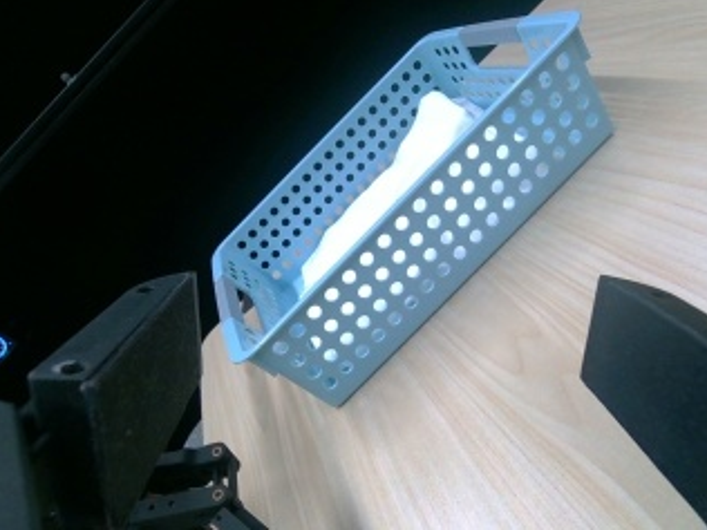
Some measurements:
estimated width of the basket at 323,334:
28 centimeters
the basket at 323,334 camera depth:
30 centimeters
the white cloth at 444,119 observed depth:
44 centimeters
